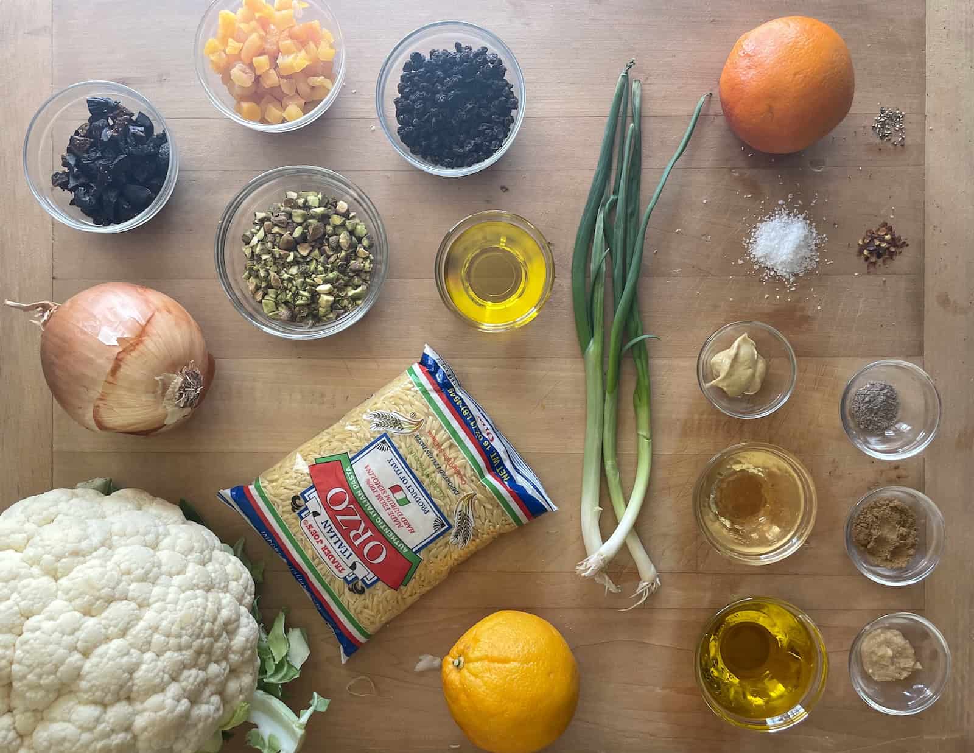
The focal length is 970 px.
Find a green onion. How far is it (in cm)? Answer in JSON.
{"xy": [595, 321], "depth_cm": 61.9}
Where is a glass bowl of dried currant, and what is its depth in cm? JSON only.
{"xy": [451, 98], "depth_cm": 59.3}
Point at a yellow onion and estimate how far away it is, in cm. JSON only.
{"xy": [124, 358], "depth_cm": 56.4}
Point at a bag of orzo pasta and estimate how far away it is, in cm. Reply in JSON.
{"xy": [392, 498], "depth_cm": 59.9}
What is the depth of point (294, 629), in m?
0.625
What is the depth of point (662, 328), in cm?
63.3
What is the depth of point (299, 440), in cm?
63.1
